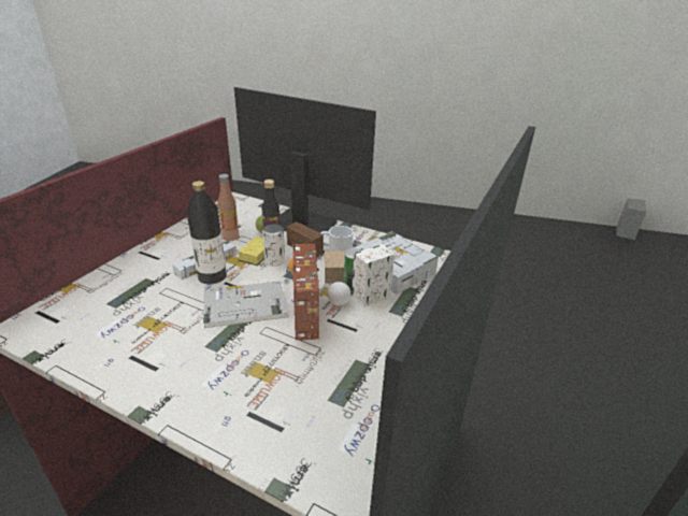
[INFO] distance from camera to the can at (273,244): 1.46 metres
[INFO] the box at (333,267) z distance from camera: 1.41 metres
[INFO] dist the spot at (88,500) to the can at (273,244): 1.20 metres
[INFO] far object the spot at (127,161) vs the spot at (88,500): the spot at (88,500)
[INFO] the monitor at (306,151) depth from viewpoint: 1.59 metres
